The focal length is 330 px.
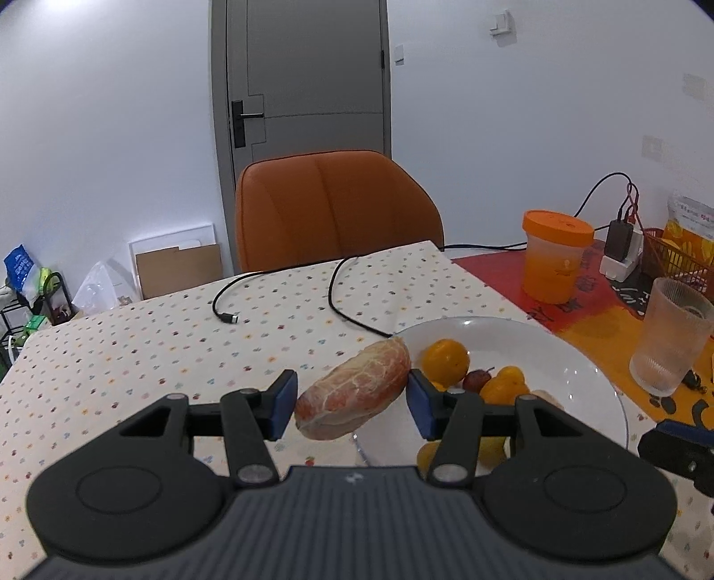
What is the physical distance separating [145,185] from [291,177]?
1160 mm

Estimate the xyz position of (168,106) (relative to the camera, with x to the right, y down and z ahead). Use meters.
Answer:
(-0.854, -0.888, 1.174)

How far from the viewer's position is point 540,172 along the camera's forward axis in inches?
32.32

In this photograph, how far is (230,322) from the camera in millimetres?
368

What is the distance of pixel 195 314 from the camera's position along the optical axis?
0.386 metres

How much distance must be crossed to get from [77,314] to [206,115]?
46.18 inches

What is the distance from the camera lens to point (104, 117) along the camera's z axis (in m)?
1.054

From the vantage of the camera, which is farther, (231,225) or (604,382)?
(231,225)

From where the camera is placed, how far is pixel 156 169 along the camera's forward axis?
128.6cm

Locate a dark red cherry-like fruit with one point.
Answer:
(478, 380)

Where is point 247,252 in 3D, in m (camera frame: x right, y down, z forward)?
(-0.166, -0.072, 0.500)

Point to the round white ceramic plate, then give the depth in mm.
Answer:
(594, 384), 209 mm

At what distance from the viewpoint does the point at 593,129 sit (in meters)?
0.593

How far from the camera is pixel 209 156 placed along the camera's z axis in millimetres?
1359

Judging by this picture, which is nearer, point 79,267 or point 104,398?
point 104,398

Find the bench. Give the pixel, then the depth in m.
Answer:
(134, 339), 0.338 m

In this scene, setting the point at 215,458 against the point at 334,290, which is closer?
the point at 215,458

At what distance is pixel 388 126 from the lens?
1579 mm

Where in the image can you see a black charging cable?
(227, 317)

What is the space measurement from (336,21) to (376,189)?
1.274 metres

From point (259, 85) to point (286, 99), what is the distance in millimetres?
151
